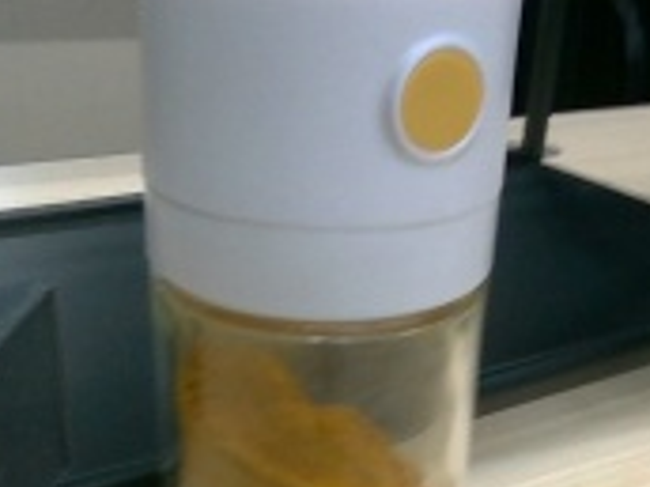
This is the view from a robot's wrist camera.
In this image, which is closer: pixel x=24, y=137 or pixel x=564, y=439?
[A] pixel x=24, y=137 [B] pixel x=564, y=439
[B] pixel x=564, y=439
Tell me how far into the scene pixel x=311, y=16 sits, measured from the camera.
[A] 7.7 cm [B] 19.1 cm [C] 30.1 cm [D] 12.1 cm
[D] 12.1 cm
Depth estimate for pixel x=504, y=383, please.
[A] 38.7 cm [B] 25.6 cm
[B] 25.6 cm
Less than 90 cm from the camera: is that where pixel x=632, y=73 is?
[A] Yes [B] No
[B] No
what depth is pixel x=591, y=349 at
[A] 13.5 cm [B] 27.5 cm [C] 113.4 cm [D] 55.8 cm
[B] 27.5 cm
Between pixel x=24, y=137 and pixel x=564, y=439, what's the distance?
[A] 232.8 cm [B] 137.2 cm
[B] 137.2 cm
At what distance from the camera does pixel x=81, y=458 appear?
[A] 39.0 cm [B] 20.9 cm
[B] 20.9 cm
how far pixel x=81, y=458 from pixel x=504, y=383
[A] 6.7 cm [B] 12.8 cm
[B] 12.8 cm
